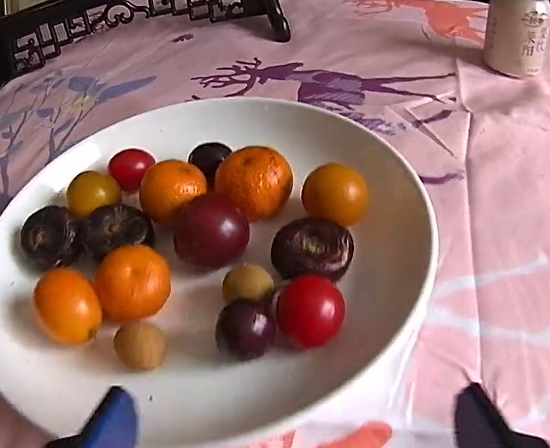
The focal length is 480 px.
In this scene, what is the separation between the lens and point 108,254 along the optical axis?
231 mm

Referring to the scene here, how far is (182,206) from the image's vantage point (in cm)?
24.9

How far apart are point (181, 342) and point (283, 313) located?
0.056m

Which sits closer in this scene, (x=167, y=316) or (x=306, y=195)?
(x=167, y=316)

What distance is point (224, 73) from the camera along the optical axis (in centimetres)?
44.6

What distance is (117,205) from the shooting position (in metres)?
0.266

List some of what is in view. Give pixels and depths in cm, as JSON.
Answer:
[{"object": "white plate", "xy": [383, 163], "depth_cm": 27.5}, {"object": "drink can", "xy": [520, 29], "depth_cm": 38.3}, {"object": "small tan fruit", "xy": [248, 283], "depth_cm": 21.9}]

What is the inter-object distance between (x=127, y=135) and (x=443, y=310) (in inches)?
9.56

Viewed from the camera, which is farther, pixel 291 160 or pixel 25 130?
pixel 25 130

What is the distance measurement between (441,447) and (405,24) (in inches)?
19.63

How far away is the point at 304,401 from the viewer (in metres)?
0.175

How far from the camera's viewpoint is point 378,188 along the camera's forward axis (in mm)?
270

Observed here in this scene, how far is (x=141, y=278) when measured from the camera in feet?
0.731

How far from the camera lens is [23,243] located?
0.838 ft

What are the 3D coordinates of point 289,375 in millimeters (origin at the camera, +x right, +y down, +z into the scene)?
(6, 67, 203)

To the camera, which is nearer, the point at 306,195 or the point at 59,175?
the point at 306,195

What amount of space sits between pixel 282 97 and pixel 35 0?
1.311 m

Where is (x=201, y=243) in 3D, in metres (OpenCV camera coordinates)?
(-0.037, 0.009, 0.237)
